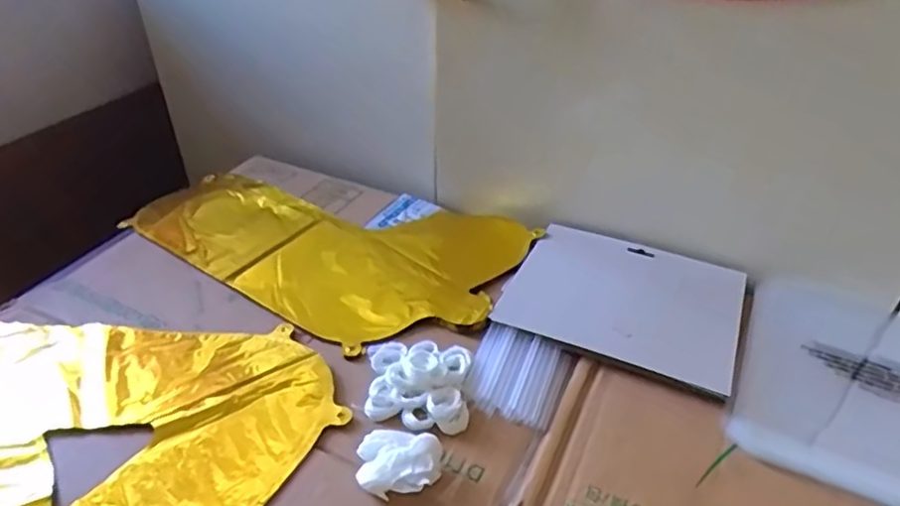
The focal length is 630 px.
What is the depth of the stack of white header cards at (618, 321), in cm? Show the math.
Edge pixels: (505, 283), (735, 360)
Physical size ≈ 21.5 cm
Size in the image = √((735 − 505)² + (360 − 283)²) = 243 px
Depth = focal length × physical size / size in the image = 630 × 21.5 / 243 = 55.7 cm
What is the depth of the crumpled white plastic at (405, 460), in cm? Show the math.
Edge pixels: (356, 453), (444, 453)
Physical size ≈ 5.8 cm
Size in the image = 444 − 356 = 88 px
Depth = focal length × physical size / size in the image = 630 × 5.8 / 88 = 41.5 cm
